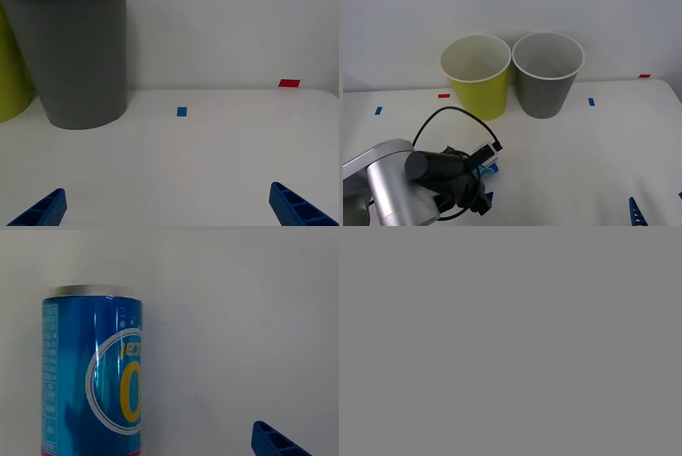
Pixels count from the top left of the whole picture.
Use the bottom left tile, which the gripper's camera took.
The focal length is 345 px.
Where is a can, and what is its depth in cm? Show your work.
Position in the image: (92, 431)
Endpoints: (41, 428), (140, 428)
Size in pixels = 140 - 41 = 99 px
Actual size ~ 4.9 cm
Depth = focal length * actual size / size in pixels = 345 * 4.9 / 99 = 17.1 cm
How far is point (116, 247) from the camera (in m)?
0.21
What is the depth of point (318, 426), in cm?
18.5
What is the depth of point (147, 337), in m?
0.20
